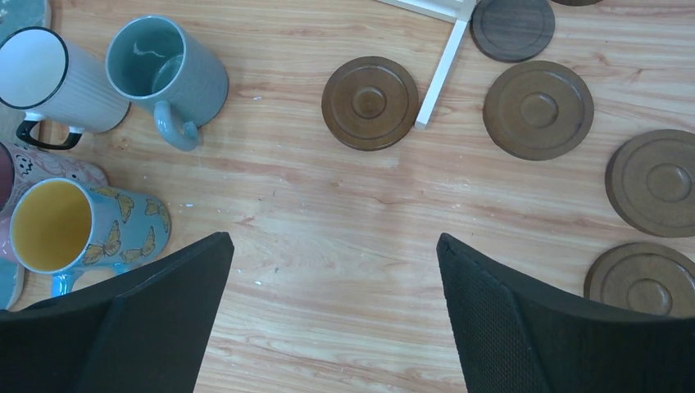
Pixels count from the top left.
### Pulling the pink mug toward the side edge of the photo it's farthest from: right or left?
right

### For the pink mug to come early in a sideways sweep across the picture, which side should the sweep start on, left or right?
left

